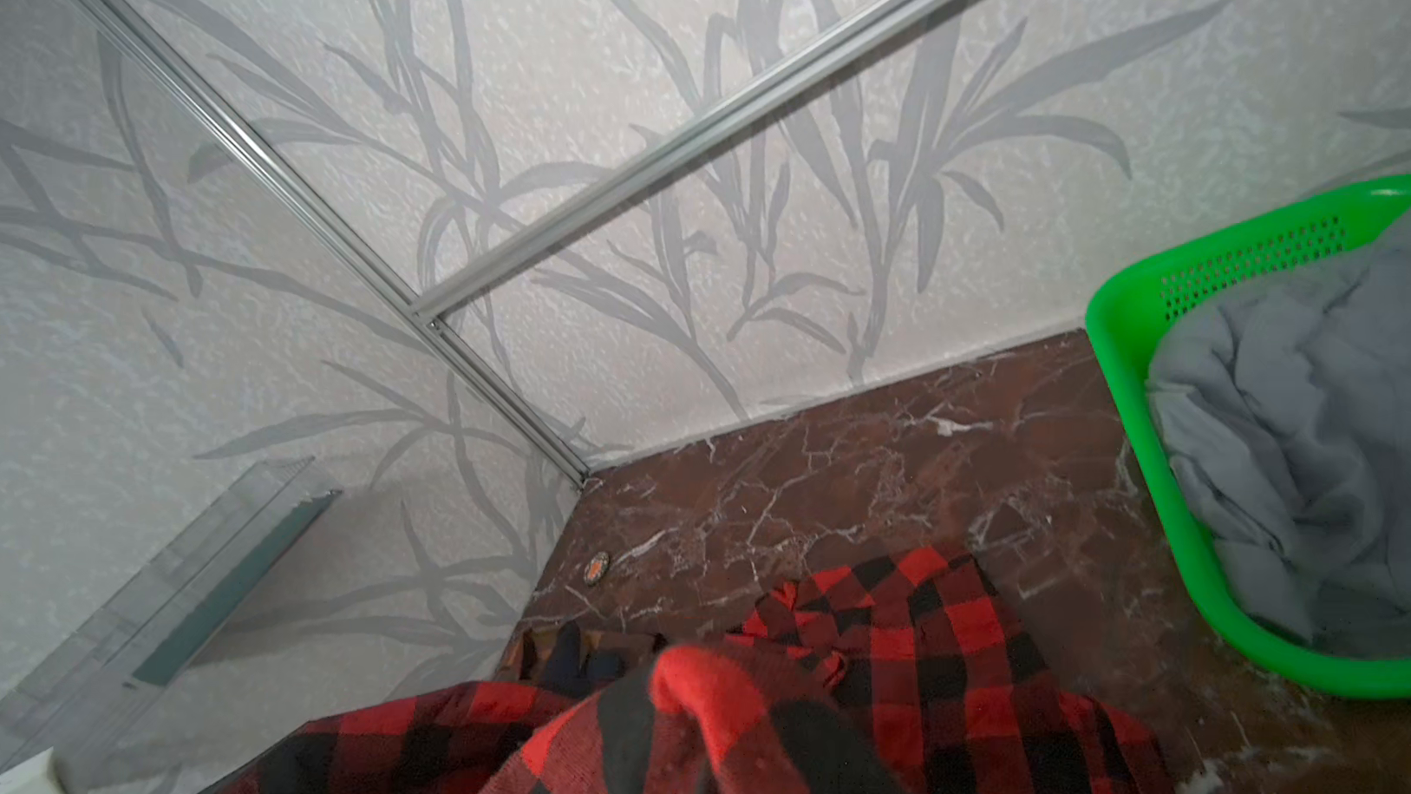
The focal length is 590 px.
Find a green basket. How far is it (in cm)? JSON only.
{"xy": [1336, 221], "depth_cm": 48.7}
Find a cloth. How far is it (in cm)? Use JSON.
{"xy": [776, 760], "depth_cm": 7.7}
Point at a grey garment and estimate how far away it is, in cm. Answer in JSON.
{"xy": [1377, 391], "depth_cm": 42.3}
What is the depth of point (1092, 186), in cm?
61.3
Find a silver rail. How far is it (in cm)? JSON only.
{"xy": [481, 275], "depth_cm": 87.2}
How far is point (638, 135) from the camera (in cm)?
69.4
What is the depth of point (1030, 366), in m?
0.68
